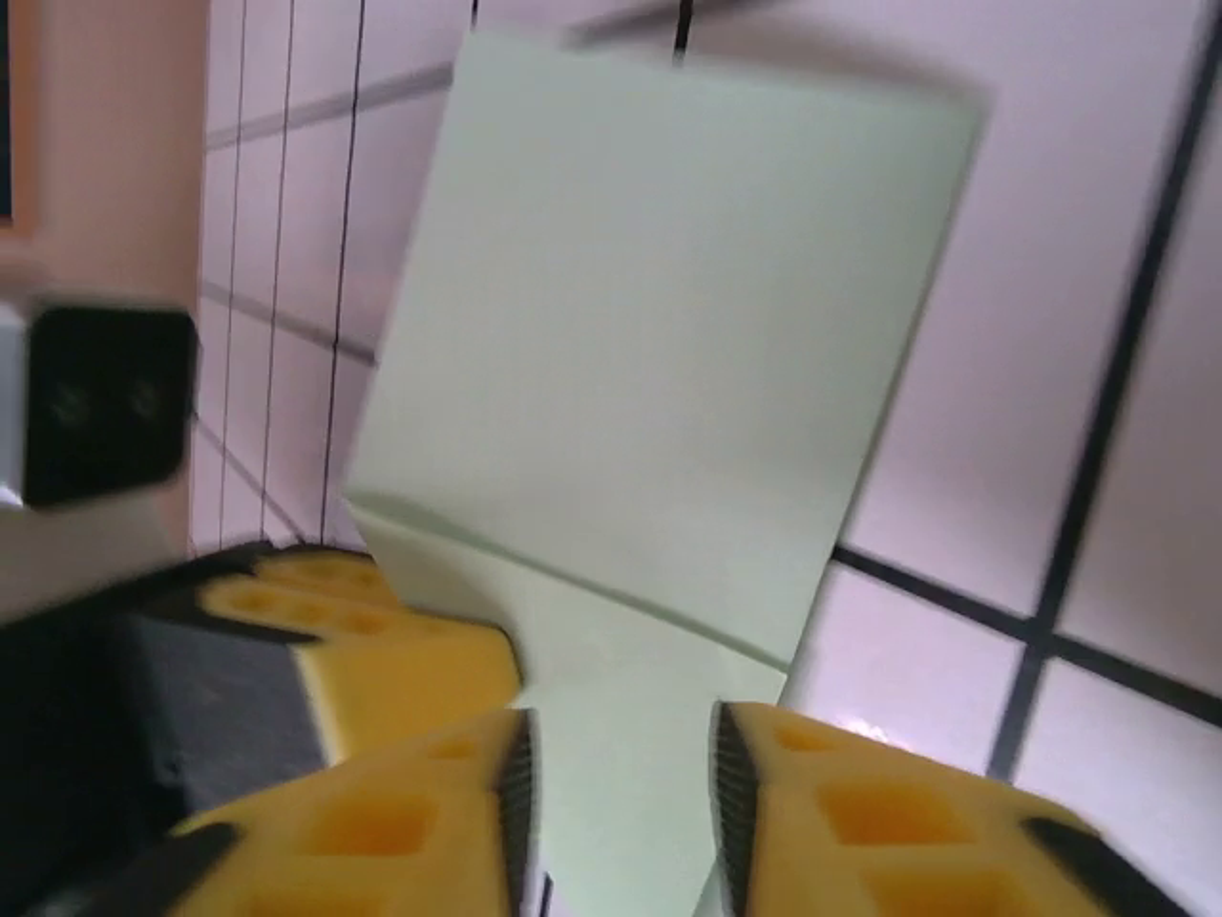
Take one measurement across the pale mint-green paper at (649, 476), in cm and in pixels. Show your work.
Real size ≈ 9.2 cm
Edge pixels: (370, 402), (838, 527)
Size in the image = √((838 - 370)² + (527 - 402)²) = 484 px
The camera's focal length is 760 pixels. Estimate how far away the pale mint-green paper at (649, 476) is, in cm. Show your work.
Distance = focal length × real size / size in the image = 760 × 9.2 / 484 = 14.4 cm
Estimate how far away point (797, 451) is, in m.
0.13
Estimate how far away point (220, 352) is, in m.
0.51
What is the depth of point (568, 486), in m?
0.14
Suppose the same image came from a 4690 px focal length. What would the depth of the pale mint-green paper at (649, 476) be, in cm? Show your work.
Distance = focal length × real size / size in the image = 4690 × 9.2 / 484 = 89.1 cm
